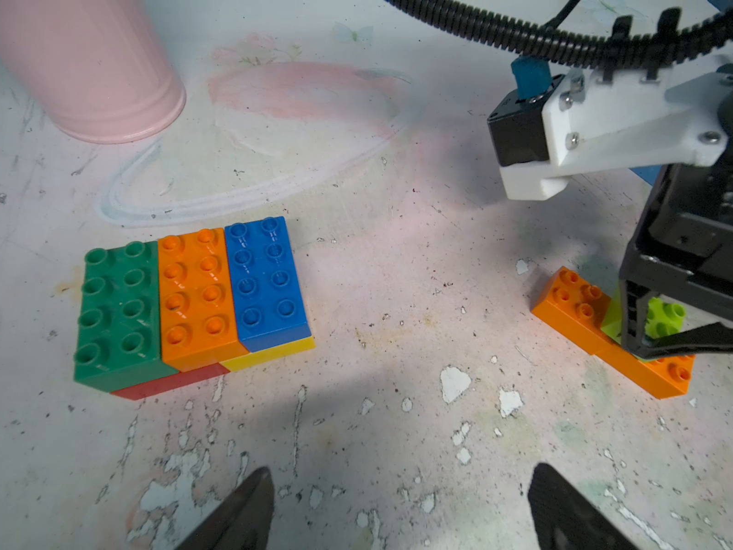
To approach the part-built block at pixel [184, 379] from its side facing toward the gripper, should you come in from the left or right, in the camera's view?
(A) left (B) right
B
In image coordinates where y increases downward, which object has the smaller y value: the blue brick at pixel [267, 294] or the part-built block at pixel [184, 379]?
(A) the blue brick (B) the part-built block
A
